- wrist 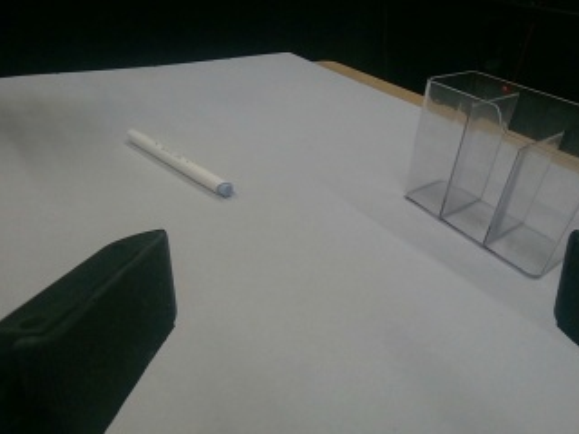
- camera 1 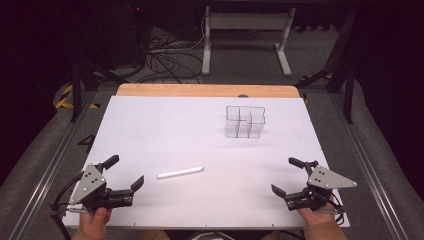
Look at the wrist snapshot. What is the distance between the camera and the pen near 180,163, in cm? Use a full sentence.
The pen near 180,163 appears at a camera distance of 34.4 centimetres.
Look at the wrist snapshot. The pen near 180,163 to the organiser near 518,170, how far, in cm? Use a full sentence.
The estimated distance from the organiser near 518,170 to the pen near 180,163 is 26.1 centimetres.
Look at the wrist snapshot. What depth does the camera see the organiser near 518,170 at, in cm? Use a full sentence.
The distance from the camera to the organiser near 518,170 is 23.7 centimetres.
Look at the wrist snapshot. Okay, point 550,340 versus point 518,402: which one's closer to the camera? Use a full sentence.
Between point 550,340 and point 518,402, the one that comes first in depth is point 518,402.
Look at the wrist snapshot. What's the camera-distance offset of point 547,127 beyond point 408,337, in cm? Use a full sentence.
The distance from the camera to point 547,127 exceeds that to point 408,337 by 5.3 centimetres.
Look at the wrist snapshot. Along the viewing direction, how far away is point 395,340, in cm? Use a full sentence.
Looking through the camera, point 395,340 is about 20.9 centimetres away.
